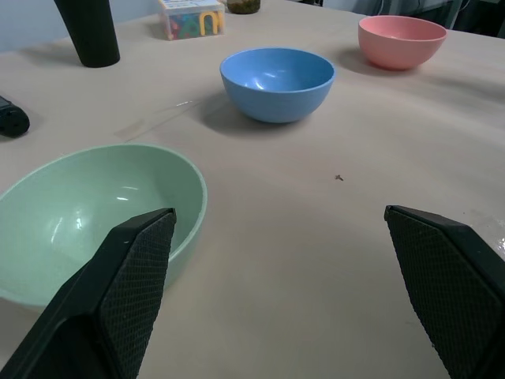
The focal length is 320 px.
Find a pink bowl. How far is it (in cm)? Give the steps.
Location: (404, 41)
Edges: (358, 38), (438, 47)
Size in pixels = √((438 − 358)² + (47 − 38)²) = 81 px
Physical size ≈ 11.2 cm
Depth = focal length × physical size ÷ size in pixels = 320 × 11.2 ÷ 81 = 44.2 cm
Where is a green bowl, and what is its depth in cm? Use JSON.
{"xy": [60, 211], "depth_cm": 23.8}
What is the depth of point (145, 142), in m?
0.345
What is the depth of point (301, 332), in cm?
18.6
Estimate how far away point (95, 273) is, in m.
0.062
